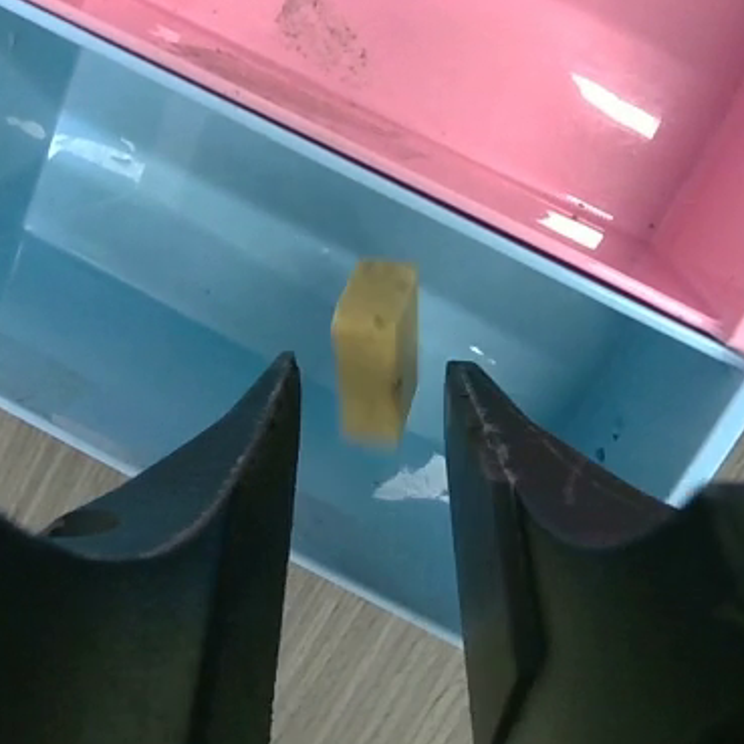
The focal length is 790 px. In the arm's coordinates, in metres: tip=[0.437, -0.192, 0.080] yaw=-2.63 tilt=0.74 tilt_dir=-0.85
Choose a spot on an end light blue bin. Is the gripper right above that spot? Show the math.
End light blue bin: pixel (69, 230)
Where the gripper would land: (379, 371)
Gap right in the image ≈ -0.097 m
Gap up in the image ≈ 0.019 m
Image right, in the arm's axes = (cos(yaw), sin(yaw)) = (cos(-2.63), sin(-2.63)) = (-0.872, -0.490)
Image up, in the arm's axes = (-sin(yaw), cos(yaw)) = (0.490, -0.872)
Move = gap right × image right + gap up × image up = -0.097 × (-0.872, -0.490) + 0.019 × (0.490, -0.872) = (0.094, 0.031) m
Target = tip + move = (0.437, -0.192) + (0.094, 0.031) = (0.531, -0.161) m
Distance to move = √(0.094² + 0.031²) = 0.099 m
Lined up (within 0.02 m)? 0.099 ≥ 0.02, so no
